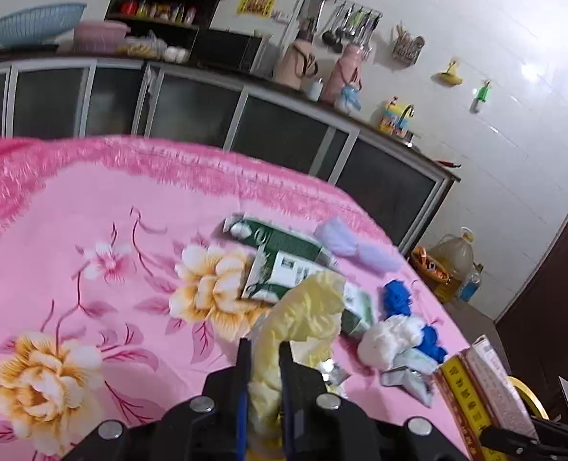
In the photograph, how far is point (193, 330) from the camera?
0.239 metres

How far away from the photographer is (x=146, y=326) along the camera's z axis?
0.723 feet

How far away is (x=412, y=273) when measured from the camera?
1.777 feet

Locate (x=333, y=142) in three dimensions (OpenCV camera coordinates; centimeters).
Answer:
(23.6, -42.3, 135.6)

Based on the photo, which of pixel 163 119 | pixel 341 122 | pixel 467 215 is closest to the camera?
pixel 341 122

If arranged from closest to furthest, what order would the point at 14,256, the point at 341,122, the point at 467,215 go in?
the point at 14,256
the point at 341,122
the point at 467,215

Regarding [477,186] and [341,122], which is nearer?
[341,122]

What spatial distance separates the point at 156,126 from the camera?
5.278 ft

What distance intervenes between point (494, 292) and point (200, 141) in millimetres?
2310

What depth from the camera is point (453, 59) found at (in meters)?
1.438

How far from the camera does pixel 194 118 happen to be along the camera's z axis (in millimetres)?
1538

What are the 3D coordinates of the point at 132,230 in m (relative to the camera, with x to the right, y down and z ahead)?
(-0.179, -0.004, 0.320)

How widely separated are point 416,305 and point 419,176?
3.363 feet

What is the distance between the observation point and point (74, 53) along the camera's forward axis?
3.207 ft

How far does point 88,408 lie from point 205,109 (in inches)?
63.20

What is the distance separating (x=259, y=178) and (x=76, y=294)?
0.466 m

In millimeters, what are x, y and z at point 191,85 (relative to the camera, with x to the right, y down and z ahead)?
(-494, -832, 1471)

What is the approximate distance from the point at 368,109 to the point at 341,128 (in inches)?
23.61

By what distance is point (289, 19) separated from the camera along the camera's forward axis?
5.422 ft

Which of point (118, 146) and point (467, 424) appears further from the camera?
point (118, 146)

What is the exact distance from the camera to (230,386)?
2.88 inches

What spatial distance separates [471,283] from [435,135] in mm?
1015

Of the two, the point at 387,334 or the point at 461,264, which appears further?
the point at 461,264
